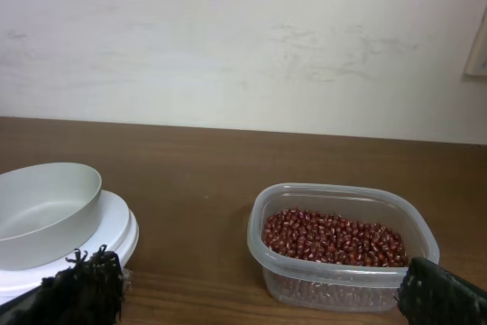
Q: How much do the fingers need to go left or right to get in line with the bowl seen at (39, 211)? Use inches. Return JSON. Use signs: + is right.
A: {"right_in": -9.6}
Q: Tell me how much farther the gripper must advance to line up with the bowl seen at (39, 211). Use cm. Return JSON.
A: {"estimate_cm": 18.7}
